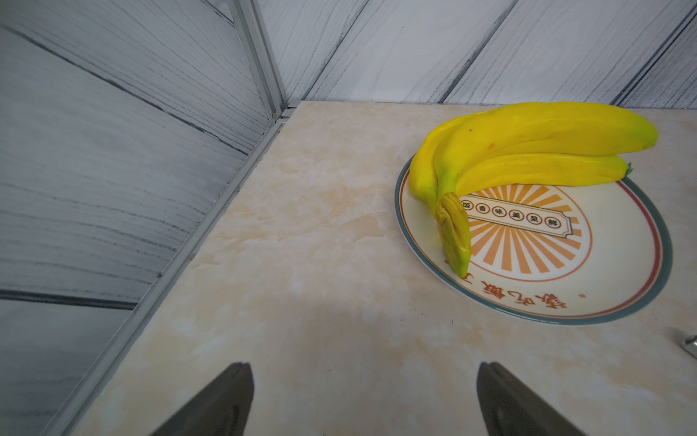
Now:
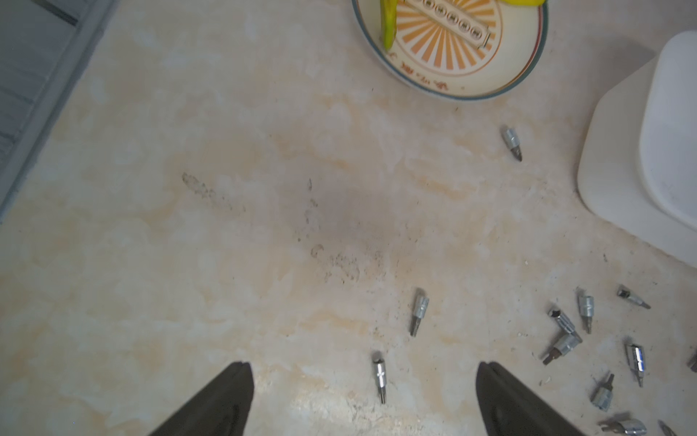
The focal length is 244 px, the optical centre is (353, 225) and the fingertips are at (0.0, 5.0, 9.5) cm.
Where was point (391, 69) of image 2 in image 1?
[477, 300]
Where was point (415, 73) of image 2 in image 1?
[506, 293]
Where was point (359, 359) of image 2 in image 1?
out of view
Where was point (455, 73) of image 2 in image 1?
[556, 275]
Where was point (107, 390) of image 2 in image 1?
out of view
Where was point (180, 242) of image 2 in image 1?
out of view
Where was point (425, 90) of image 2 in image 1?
[533, 318]
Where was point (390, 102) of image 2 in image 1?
[482, 334]
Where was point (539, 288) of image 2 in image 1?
out of view
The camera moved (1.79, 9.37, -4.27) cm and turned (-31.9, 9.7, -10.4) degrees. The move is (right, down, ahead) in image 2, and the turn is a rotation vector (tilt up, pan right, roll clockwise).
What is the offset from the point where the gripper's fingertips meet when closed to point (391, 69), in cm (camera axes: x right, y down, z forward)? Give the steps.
In image 1: (477, 300)
Lens distortion: small, but non-square pixels can throw off triangulation
Depth by eye ≈ 22.2 cm
Right of the camera ≈ 3.4 cm
Down from the camera ≈ -13.3 cm
Offset = (right, down, depth) − fingertips = (3.4, -13.3, 22.2) − (0.0, 5.0, 9.5) = (3.4, -18.3, 12.7) cm
Between the fingers? no
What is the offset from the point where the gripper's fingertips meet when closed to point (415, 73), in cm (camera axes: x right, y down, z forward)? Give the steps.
In image 1: (506, 293)
Lens distortion: small, but non-square pixels can throw off triangulation
Depth by eye ≈ 23.5 cm
Right of the camera ≈ 5.9 cm
Down from the camera ≈ -13.8 cm
Offset = (right, down, depth) − fingertips = (5.9, -13.8, 23.5) − (0.0, 5.0, 9.5) = (5.9, -18.8, 14.0) cm
Between the fingers? no
